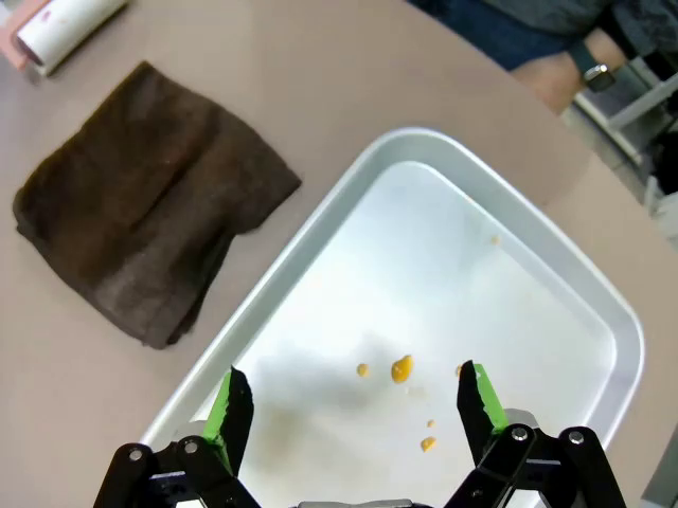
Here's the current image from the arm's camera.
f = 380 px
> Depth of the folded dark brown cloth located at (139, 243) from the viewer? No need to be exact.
About 222 mm from the camera.
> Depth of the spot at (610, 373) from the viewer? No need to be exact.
About 271 mm from the camera.
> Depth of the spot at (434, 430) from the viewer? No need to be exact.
About 246 mm from the camera.
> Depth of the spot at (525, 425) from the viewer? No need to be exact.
About 88 mm from the camera.
